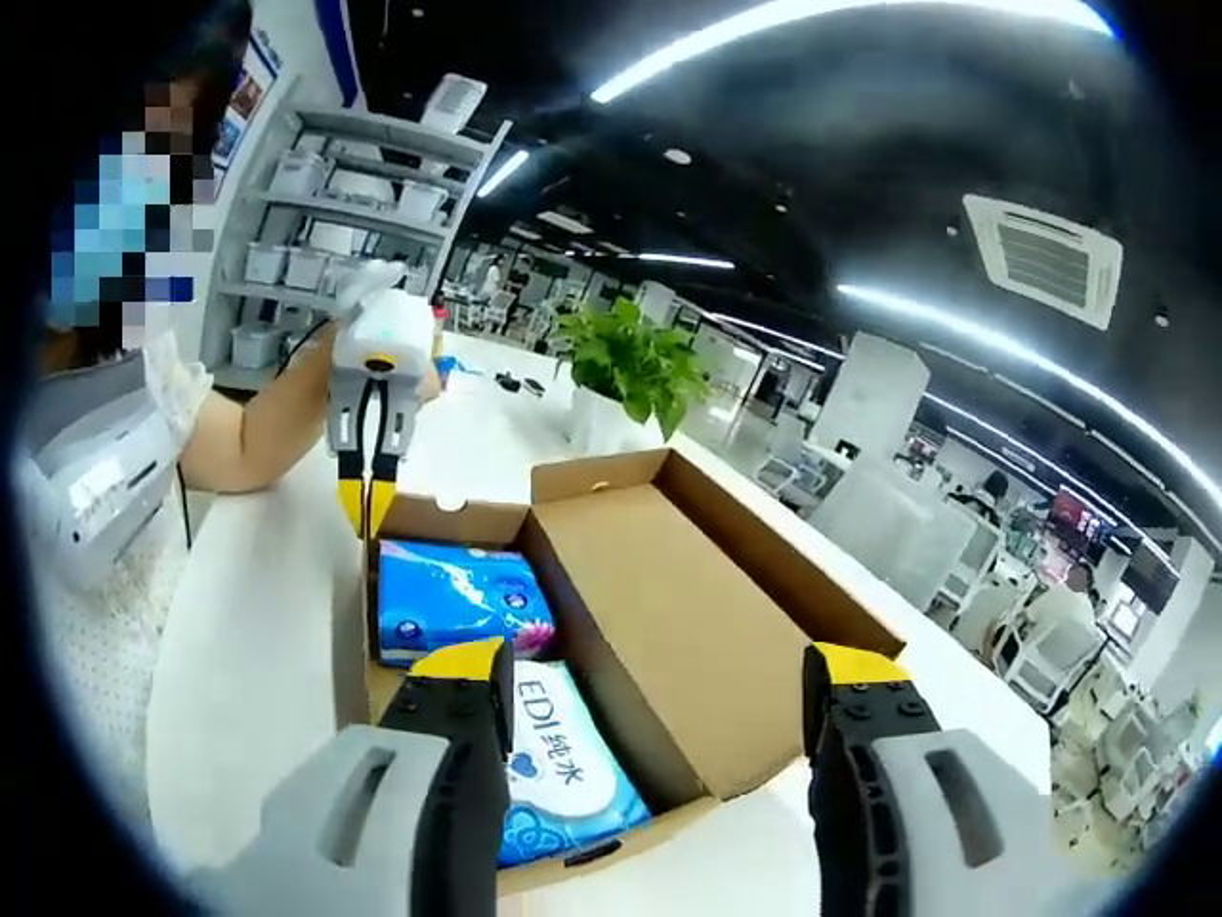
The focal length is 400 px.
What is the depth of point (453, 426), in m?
0.69
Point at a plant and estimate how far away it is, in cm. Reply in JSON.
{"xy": [631, 362], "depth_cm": 77.0}
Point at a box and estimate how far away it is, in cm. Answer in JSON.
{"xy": [684, 660], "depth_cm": 24.0}
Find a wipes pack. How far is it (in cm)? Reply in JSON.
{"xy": [443, 593], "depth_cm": 25.6}
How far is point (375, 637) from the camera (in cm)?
23.3
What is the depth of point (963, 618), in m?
1.83
